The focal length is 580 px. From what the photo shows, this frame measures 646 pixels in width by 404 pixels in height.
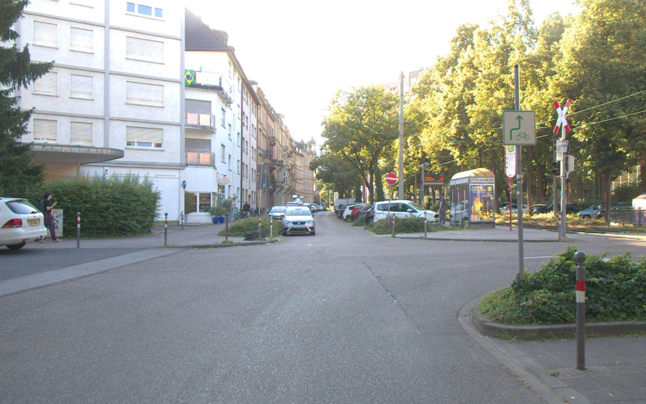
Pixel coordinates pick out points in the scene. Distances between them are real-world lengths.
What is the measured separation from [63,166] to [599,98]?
109ft

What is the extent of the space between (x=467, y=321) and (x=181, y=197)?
36435mm

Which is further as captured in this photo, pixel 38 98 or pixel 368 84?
pixel 368 84

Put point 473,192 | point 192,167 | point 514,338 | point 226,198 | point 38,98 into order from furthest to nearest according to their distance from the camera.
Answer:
1. point 226,198
2. point 192,167
3. point 38,98
4. point 473,192
5. point 514,338

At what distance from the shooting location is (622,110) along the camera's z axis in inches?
1326

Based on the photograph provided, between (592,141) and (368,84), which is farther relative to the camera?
(368,84)

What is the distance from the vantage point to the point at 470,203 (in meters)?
29.8

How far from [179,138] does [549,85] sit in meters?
24.9

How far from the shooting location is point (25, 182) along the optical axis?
73.7 ft

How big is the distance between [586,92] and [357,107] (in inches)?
829

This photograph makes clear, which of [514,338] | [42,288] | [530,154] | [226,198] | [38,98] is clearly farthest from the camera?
[226,198]

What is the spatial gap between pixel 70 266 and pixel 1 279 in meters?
2.37

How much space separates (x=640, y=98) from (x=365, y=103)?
2273 cm

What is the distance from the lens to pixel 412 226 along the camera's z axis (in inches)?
1137

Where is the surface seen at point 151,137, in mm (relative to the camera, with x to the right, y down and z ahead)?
(-11977, -4264, 40901)

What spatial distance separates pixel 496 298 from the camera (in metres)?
7.84

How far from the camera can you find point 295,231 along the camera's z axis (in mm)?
30109

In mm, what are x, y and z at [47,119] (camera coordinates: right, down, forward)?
(-17360, -4960, 37072)

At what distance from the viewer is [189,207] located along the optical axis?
42706mm

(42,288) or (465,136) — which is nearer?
(42,288)

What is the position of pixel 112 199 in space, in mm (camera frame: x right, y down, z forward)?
(-8793, -108, 24561)

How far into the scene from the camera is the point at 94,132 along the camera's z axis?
38684mm

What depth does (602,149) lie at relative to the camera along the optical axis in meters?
36.3
